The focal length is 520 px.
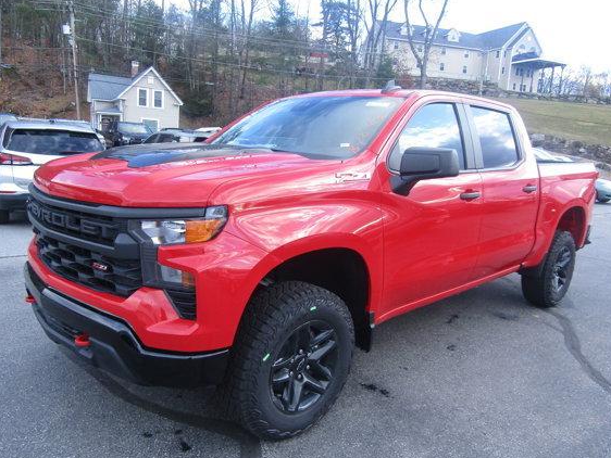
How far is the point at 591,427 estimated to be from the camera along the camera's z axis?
3.13 metres

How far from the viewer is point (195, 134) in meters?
20.4

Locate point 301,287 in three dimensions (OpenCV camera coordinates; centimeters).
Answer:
(-2, 30, 273)

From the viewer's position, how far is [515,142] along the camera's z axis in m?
4.53

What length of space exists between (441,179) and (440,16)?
124 feet

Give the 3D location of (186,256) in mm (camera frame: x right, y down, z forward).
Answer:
(-513, 120, 2245)

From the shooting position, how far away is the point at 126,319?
2294mm

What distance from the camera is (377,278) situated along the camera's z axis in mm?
3063

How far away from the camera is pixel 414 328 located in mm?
4603

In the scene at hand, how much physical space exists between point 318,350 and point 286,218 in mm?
792

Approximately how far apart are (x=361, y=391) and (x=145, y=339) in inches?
65.5

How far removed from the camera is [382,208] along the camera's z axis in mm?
3005

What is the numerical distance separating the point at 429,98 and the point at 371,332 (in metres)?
1.64

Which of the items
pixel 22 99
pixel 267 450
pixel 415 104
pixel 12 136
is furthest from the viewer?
pixel 22 99

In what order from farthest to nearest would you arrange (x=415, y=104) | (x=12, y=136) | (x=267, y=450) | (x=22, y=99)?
(x=22, y=99), (x=12, y=136), (x=415, y=104), (x=267, y=450)

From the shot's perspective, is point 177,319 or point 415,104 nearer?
point 177,319

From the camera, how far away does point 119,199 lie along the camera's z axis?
2.30m

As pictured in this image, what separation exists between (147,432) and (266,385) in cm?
77

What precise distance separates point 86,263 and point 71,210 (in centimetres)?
27

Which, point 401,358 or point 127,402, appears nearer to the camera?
point 127,402

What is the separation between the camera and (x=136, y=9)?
170ft

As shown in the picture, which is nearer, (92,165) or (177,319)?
(177,319)

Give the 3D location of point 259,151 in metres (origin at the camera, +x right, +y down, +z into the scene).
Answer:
(-0.29, -0.48, 3.26)
